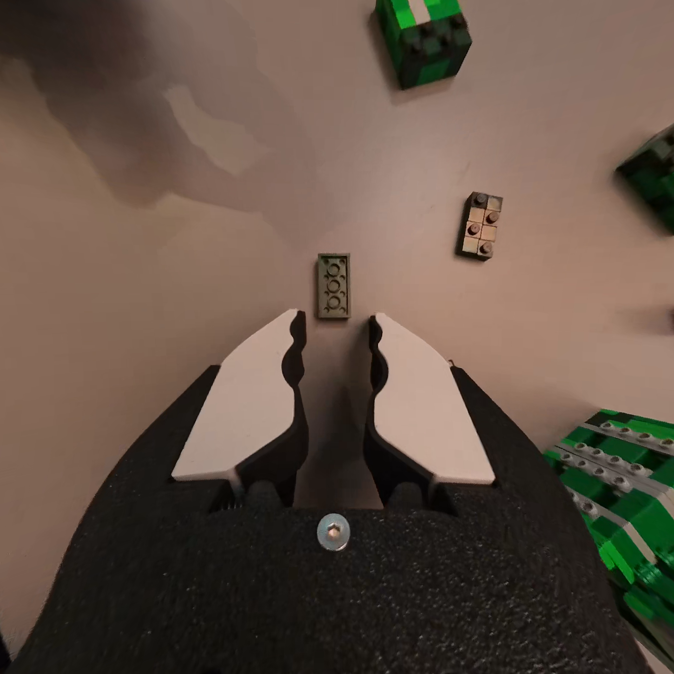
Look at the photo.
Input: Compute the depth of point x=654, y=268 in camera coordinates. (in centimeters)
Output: Estimated at 15.2 centimeters.
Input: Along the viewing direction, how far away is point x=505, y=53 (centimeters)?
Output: It's 15.5 centimeters away.
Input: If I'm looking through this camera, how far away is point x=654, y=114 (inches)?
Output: Close to 6.1 inches.
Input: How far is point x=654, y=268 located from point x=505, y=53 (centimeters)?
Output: About 14.2 centimeters, straight-line.
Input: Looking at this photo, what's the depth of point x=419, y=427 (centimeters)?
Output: Maybe 7.3 centimeters.
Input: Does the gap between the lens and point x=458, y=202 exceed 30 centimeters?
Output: no
